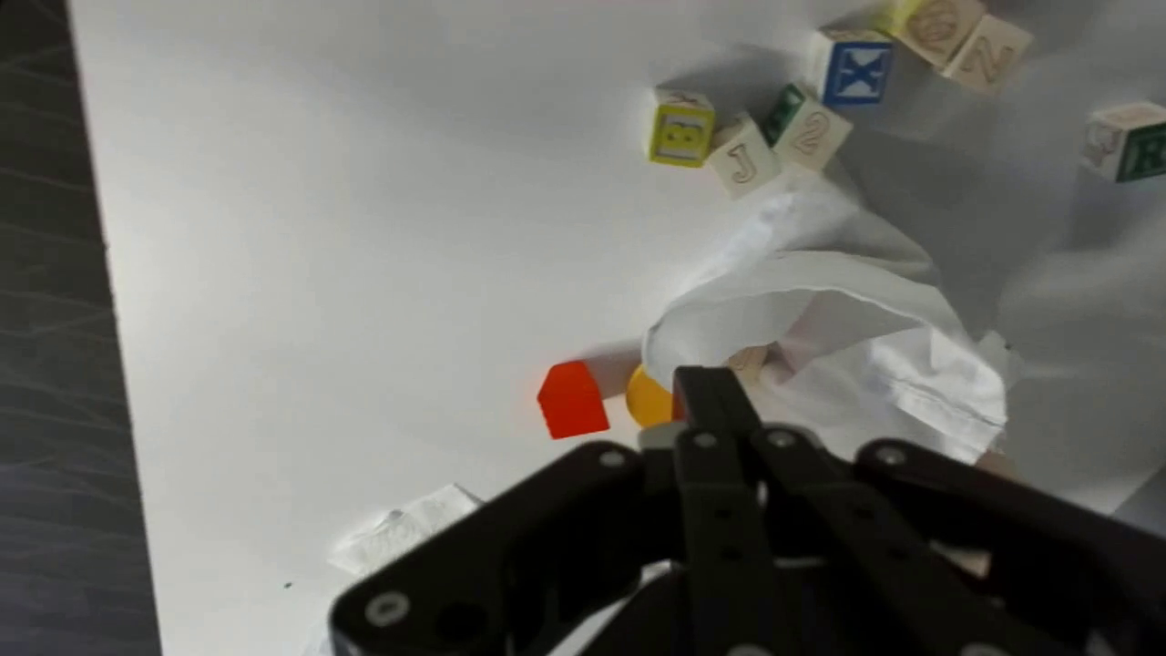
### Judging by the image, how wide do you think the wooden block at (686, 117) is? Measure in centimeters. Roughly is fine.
3

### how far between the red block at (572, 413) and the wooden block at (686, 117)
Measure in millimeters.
204

